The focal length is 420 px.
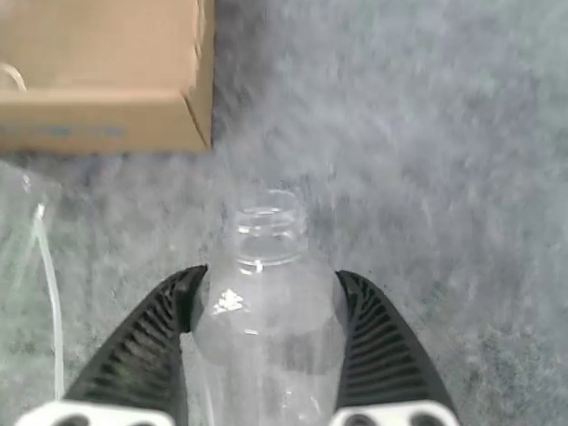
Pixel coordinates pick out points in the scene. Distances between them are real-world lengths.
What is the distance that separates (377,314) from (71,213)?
157 mm

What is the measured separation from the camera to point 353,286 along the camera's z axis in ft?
0.40

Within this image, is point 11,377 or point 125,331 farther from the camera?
point 11,377

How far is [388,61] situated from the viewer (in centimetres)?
21.1

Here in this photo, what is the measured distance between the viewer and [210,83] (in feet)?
0.63

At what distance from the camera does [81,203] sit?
0.659 feet

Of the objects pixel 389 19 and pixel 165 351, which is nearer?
pixel 165 351

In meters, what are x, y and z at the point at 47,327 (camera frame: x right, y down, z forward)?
(-0.106, 0.052, 0.189)

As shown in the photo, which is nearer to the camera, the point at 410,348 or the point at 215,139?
the point at 410,348

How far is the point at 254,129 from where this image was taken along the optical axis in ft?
0.67

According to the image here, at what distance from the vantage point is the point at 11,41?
220mm

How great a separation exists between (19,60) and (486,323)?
260 millimetres

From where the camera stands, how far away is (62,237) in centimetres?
19.8

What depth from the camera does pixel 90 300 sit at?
0.19m

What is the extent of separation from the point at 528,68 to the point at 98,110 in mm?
199

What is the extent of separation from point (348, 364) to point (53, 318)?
0.15m

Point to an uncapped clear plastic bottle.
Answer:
(266, 311)

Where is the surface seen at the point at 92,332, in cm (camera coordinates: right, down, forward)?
(-8.6, 5.3, 18.8)
